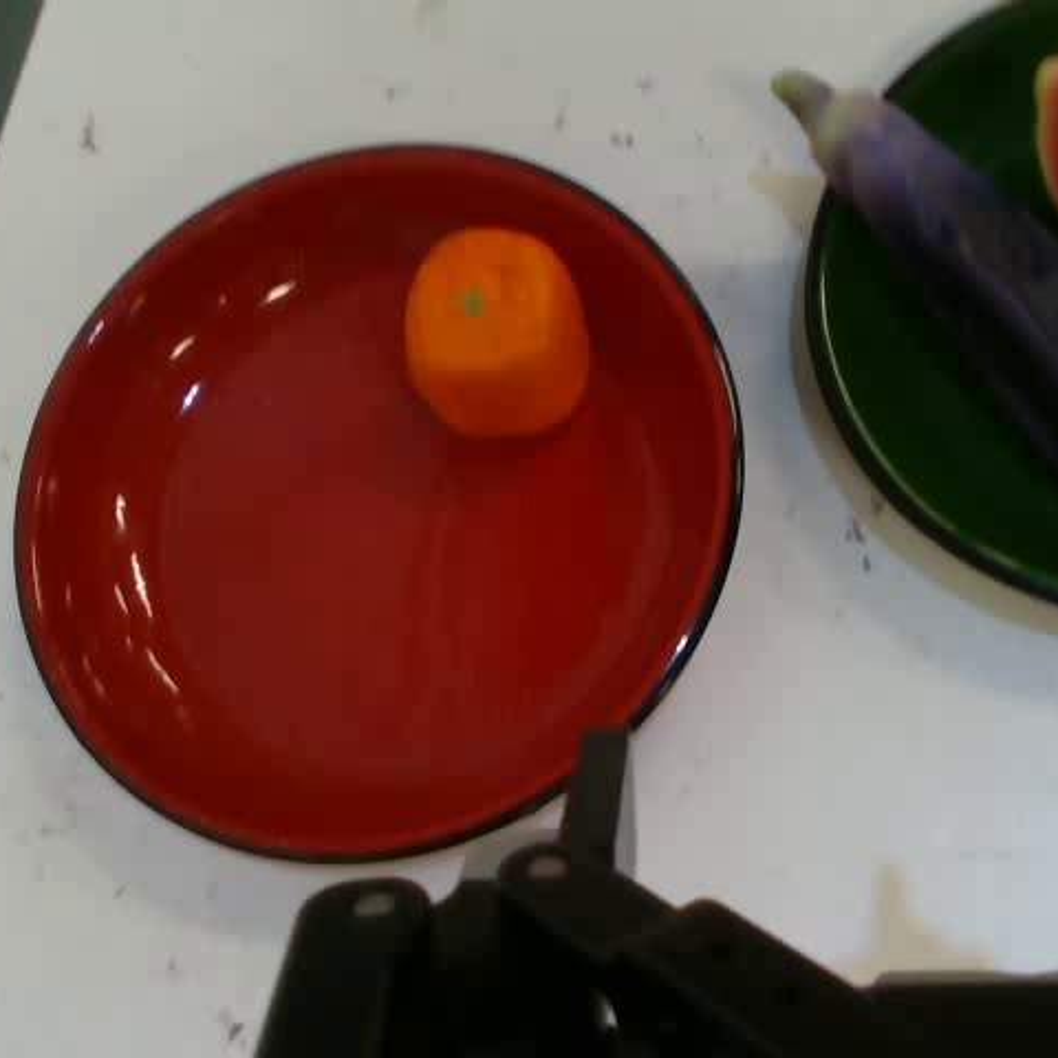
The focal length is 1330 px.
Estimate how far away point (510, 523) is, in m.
0.463
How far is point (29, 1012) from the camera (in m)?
0.435
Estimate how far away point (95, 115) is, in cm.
54.0
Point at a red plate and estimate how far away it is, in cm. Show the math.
Pixel: (336, 627)
Edges: (91, 749), (659, 254)
Apparent size = sqrt((659 - 91)^2 + (749 - 254)^2) = 753 px
Real size ≈ 24.5 cm
Distance = focal length * real size / apparent size = 1330 * 24.5 / 753 = 43.3 cm
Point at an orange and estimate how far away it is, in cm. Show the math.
Pixel: (497, 331)
Edges: (498, 230), (498, 435)
Apparent size = 435 - 230 = 205 px
Real size ≈ 6.9 cm
Distance = focal length * real size / apparent size = 1330 * 6.9 / 205 = 44.8 cm
